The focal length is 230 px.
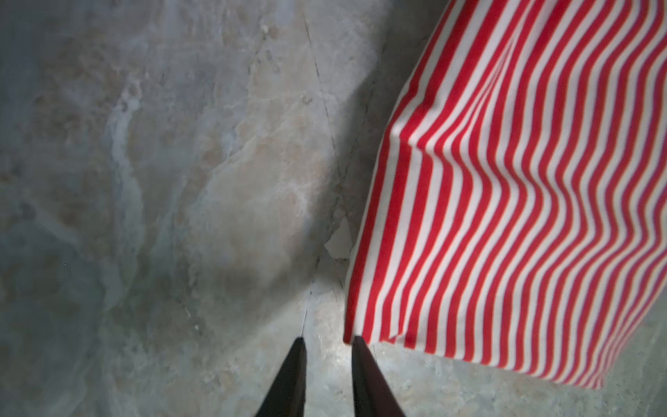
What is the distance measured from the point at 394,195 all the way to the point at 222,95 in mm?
89

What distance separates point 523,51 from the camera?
4.67 inches

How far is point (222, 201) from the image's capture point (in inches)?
4.38

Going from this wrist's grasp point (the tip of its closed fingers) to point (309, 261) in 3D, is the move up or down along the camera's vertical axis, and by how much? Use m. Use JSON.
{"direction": "up", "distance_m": 0.027}

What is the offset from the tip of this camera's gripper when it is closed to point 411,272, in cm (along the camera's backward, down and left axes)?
(-2.0, -2.4, -4.1)

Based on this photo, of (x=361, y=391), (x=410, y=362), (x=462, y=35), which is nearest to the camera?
(x=361, y=391)

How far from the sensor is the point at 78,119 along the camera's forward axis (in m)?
0.096

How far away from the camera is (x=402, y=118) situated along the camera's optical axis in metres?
0.106

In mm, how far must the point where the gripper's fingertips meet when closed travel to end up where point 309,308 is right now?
34

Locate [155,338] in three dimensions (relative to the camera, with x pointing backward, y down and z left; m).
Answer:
(-0.112, 0.056, 0.083)

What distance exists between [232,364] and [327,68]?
14.7cm

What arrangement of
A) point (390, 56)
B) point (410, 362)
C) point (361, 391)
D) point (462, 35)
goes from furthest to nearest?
1. point (410, 362)
2. point (390, 56)
3. point (462, 35)
4. point (361, 391)

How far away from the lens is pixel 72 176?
0.321 ft

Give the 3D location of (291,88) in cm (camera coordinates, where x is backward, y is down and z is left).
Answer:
(-11.2, -5.6, 1.8)

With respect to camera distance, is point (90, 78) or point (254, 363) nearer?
point (90, 78)

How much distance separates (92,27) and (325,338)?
16.7 cm

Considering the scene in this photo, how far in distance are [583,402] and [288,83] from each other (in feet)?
0.989

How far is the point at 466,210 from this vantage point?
11.7 centimetres

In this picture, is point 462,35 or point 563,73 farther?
point 563,73

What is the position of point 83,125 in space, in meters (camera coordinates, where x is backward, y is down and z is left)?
(-0.097, -0.034, 0.102)

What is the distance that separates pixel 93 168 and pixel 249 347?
0.341 ft

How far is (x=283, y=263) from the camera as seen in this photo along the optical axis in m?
0.120

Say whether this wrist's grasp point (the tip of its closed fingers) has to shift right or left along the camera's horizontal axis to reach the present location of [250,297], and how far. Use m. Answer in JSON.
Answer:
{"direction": "left", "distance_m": 0.039}

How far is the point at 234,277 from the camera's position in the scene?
11.6 cm

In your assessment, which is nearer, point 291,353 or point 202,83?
point 291,353

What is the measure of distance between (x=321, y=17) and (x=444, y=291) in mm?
145

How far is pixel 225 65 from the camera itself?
4.15 inches
